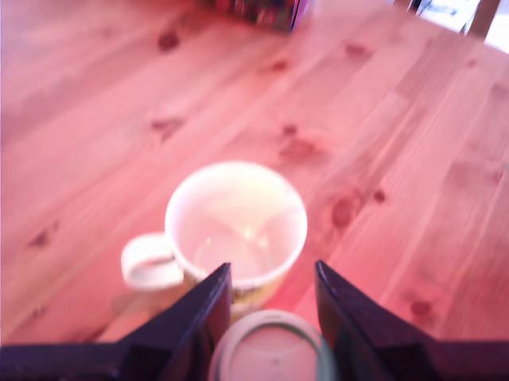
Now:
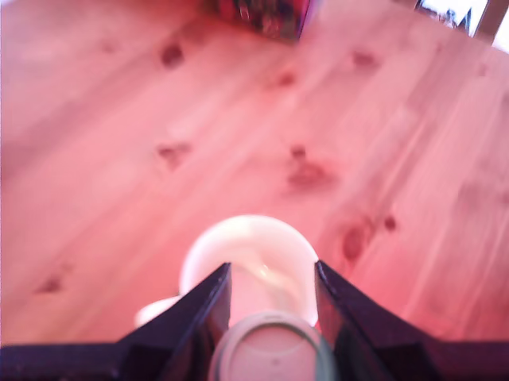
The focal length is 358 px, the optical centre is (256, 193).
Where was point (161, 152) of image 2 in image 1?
[153, 125]
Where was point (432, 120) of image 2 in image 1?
[421, 105]
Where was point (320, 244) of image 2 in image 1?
[309, 212]
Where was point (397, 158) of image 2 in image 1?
[387, 137]
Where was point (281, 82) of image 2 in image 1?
[273, 68]
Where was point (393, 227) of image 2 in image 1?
[382, 199]
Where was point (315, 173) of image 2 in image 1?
[306, 149]
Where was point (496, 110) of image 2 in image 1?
[485, 98]
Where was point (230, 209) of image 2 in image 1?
hidden
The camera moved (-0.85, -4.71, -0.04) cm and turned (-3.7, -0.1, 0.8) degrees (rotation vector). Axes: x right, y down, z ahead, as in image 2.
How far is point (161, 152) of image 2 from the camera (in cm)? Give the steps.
Same point in image 1: (153, 125)
Lens distortion: small
Without the rotation = (153, 125) rotated by (3.7, 0.1, -0.8) degrees = (151, 102)
Shift in y = 102 − 152 = -50 px
Pixels from centre = 102 − 193 = -91 px
Depth = (focal length × move down − pixels from centre × move ahead) / shift = (358 × (-4.71) − (-91) × (-0.04)) / (-50) = (-1686.18 − 3.64) / (-50) = -1689.82 / (-50) = 33.8 cm
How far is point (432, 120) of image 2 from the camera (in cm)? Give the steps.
Same point in image 1: (421, 105)
Lens distortion: small
Without the rotation = (421, 105) rotated by (3.7, 0.1, -0.8) degrees = (423, 78)
Shift in y = 78 − 120 = -42 px
Pixels from centre = 78 − 193 = -115 px
Depth = (focal length × move down − pixels from centre × move ahead) / shift = (358 × (-4.71) − (-115) × (-0.04)) / (-42) = (-1686.18 − 4.6) / (-42) = -1690.78 / (-42) = 40.3 cm
